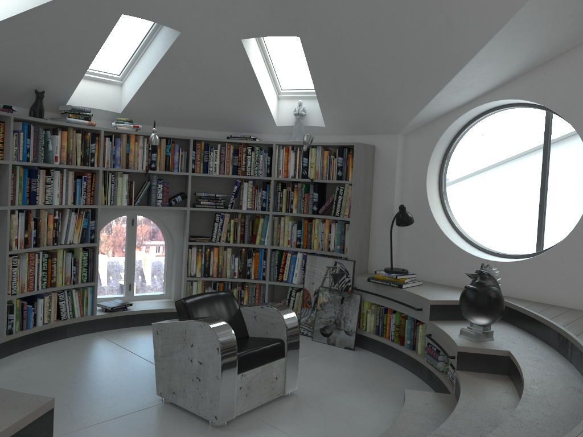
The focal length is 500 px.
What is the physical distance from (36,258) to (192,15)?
8.49 feet

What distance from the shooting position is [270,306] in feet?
12.5

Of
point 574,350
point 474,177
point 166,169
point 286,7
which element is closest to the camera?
point 574,350

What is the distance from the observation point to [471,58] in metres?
3.90

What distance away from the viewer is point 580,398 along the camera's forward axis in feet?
8.91

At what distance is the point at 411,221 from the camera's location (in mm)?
4865

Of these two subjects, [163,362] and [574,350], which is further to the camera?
[163,362]

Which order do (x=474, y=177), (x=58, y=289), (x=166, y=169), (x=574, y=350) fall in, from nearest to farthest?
(x=574, y=350)
(x=58, y=289)
(x=166, y=169)
(x=474, y=177)

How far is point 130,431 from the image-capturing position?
3.14 m

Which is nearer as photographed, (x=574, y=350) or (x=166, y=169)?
(x=574, y=350)

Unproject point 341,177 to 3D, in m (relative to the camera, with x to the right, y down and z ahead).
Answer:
(0.53, -0.27, 5.26)

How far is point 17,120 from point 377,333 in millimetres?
3840

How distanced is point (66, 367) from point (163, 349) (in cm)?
114

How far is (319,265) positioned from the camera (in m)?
5.31

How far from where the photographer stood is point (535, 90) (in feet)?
14.4

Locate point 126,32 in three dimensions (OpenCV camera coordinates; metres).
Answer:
(-5.80, -6.01, 17.69)

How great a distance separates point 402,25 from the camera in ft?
12.8

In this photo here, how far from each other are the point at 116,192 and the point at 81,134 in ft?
2.23

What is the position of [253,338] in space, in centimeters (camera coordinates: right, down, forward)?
(-29, 103, 384)

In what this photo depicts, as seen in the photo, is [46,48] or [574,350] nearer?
[574,350]

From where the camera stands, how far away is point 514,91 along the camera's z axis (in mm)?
4498

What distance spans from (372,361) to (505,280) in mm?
1412

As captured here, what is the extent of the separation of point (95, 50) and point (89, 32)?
0.84 ft
